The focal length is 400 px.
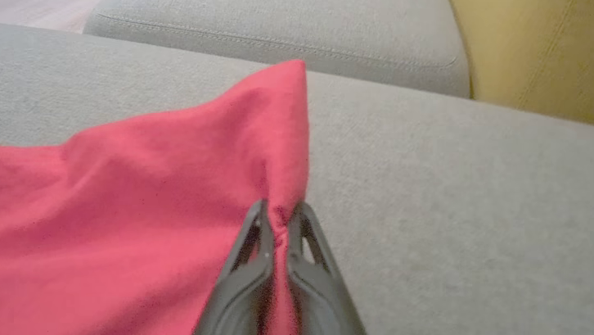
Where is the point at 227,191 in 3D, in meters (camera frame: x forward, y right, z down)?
(0.133, -0.023, 0.008)

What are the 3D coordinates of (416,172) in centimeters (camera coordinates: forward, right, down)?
(25.4, 7.4, 0.3)

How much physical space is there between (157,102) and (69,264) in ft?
0.595

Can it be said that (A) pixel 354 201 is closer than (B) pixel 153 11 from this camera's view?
Yes

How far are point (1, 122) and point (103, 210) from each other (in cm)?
17.8

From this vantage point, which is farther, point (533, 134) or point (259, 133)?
point (533, 134)

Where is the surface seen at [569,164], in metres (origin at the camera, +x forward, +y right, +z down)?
(0.289, 0.190, -0.002)

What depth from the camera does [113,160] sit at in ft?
0.448

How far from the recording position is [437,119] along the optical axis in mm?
320

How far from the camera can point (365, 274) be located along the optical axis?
18.7 cm

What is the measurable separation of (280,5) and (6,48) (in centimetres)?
34.7

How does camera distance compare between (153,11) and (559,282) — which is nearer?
(559,282)

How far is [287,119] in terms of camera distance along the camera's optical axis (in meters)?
0.123

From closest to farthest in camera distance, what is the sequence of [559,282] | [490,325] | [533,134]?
[490,325] → [559,282] → [533,134]

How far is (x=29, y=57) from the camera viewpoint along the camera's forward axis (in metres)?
0.337

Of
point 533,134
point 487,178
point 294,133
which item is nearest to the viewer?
point 294,133

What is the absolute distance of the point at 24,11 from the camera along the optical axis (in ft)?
4.698

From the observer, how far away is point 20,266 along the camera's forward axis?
4.97 inches

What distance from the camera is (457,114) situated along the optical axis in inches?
13.22

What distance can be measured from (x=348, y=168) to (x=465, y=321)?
0.107m

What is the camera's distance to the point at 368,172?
9.78 inches

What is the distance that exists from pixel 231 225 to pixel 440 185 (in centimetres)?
15.6

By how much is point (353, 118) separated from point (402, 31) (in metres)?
0.316
